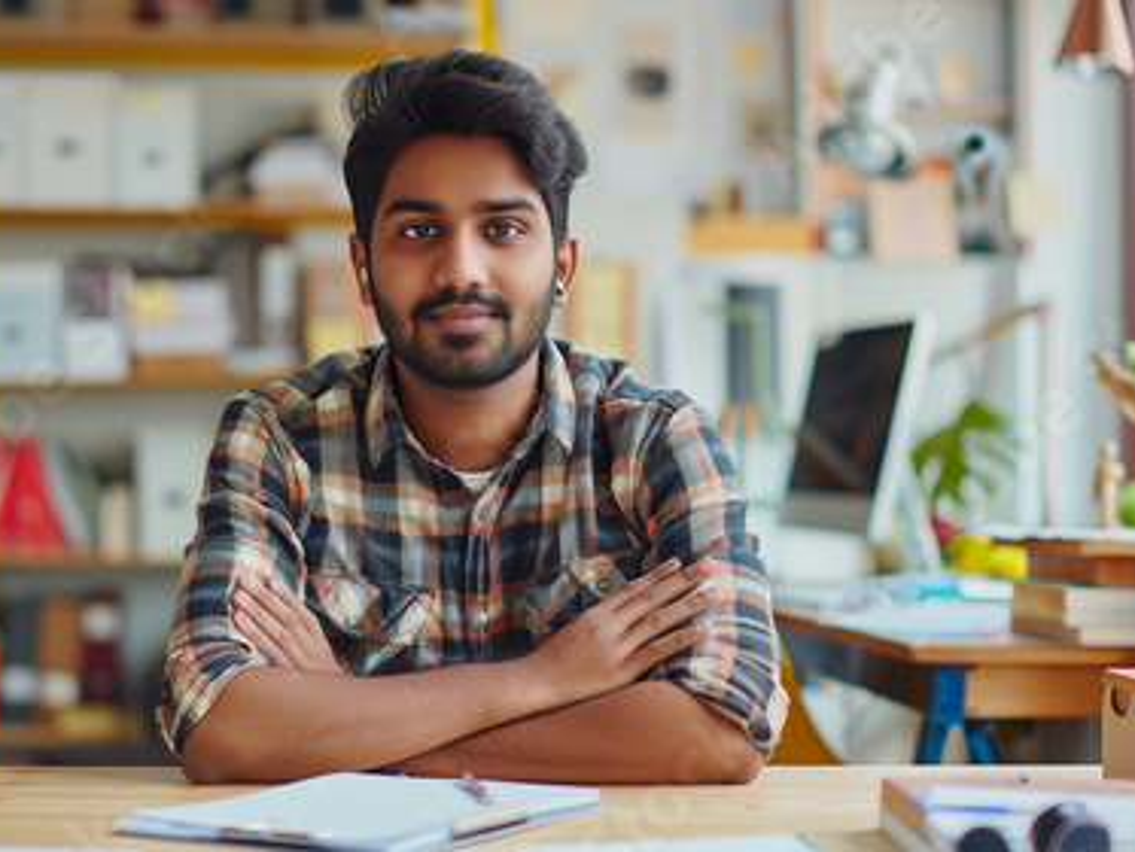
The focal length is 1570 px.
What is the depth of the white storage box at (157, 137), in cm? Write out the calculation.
Edge pixels: (160, 81), (159, 209)
True size ≈ 30.2 cm
Apparent size = √((160 - 159)² + (209 - 81)²) = 128 px
Distance from the camera = focal length · true size / apparent size = 1570 · 30.2 / 128 = 370.4 cm
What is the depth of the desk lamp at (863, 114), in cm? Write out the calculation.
Edge pixels: (883, 46), (883, 178)
True size ≈ 26.5 cm
Apparent size = 178 - 46 = 132 px
Distance from the camera = focal length · true size / apparent size = 1570 · 26.5 / 132 = 315.2 cm
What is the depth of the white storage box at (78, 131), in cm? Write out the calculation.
Edge pixels: (73, 72), (69, 207)
True size ≈ 31.9 cm
Apparent size = √((73 - 69)² + (207 - 72)²) = 135 px
Distance from the camera = focal length · true size / apparent size = 1570 · 31.9 / 135 = 371.0 cm
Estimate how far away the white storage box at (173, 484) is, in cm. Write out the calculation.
Edge pixels: (174, 422), (168, 560)
True size ≈ 33.2 cm
Apparent size = √((174 - 168)² + (560 - 422)²) = 138 px
Distance from the camera = focal length · true size / apparent size = 1570 · 33.2 / 138 = 377.7 cm
